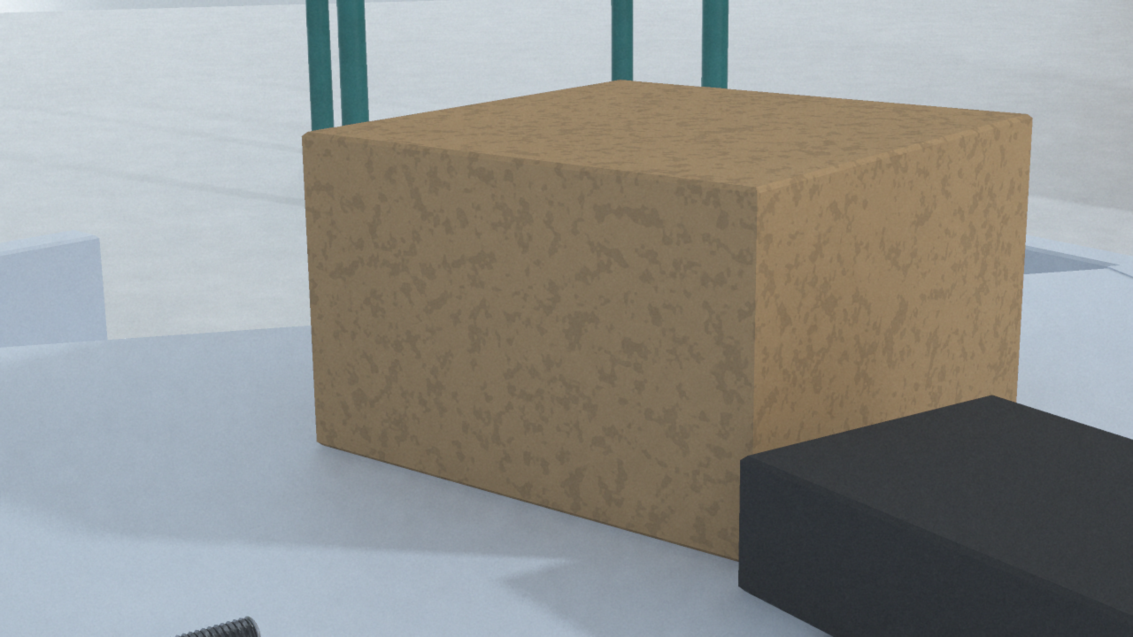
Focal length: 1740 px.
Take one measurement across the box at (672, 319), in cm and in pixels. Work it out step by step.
True size ≈ 14.2 cm
Endpoints: (308, 289), (1019, 348)
Size in pixels = √((1019 - 308)² + (348 - 289)²) = 713 px
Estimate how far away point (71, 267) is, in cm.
53.8
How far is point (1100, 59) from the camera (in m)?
3.060
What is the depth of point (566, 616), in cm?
26.5
